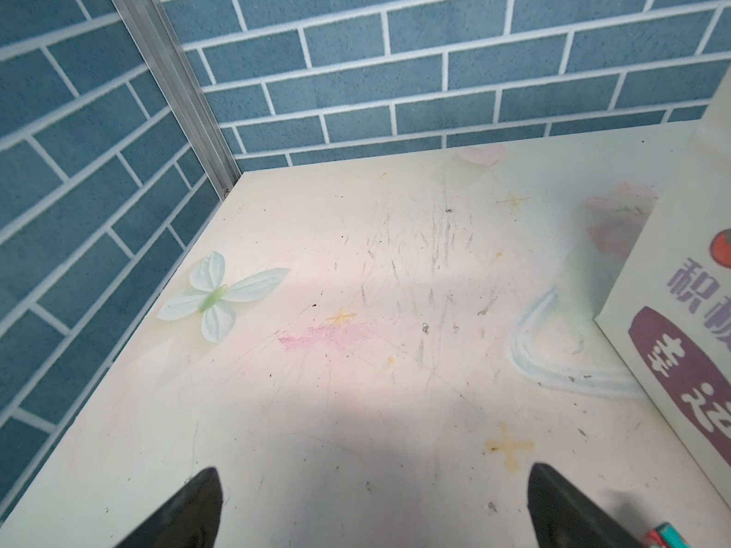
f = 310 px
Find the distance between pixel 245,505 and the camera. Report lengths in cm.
~16.2 cm
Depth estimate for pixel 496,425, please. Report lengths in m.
~0.166 m
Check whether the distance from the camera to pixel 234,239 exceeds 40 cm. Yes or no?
no
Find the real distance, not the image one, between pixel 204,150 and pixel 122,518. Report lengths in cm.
~40.5 cm
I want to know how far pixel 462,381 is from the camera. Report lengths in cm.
~18.7 cm
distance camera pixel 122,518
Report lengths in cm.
~17.0 cm
